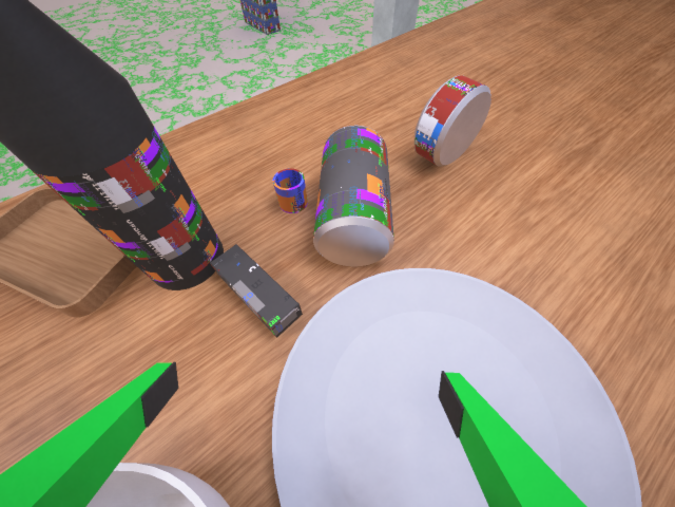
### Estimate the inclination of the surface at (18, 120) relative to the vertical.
26 degrees

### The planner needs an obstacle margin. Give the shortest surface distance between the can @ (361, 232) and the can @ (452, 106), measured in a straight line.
4 cm

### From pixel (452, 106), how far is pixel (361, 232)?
16 cm

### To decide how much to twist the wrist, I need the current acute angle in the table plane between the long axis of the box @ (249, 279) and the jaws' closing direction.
42 degrees

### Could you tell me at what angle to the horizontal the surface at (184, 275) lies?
90 degrees

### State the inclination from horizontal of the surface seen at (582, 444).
25 degrees

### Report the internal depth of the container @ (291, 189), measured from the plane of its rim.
3 cm

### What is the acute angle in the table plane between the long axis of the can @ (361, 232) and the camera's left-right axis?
88 degrees

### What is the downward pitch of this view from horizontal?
56 degrees

